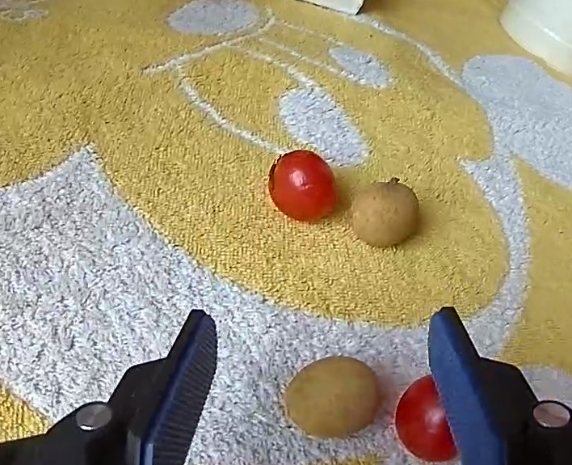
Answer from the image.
Q1. At what distance from the camera does the desk located at 3,160 appear?
[1] 87 mm
[2] 189 mm
[3] 40 mm
A1. 2

Q2. I'm wondering how far the brown fruit located at 333,395 is from the desk located at 3,160.
[1] 265 mm
[2] 164 mm
A2. 2

Q3. When you look at this picture and think about how far things are from the camera, which would you say is nearer, the surface at 502,412 or the brown fruit located at 333,395?
[1] the surface at 502,412
[2] the brown fruit located at 333,395
A3. 1

Q4. Which one is more distant from the lens: the surface at 476,359 or the surface at 418,77?
[1] the surface at 418,77
[2] the surface at 476,359
A4. 1

Q5. Which one is deeper in the image, the surface at 494,173 or the surface at 122,166?
[1] the surface at 122,166
[2] the surface at 494,173
A5. 2

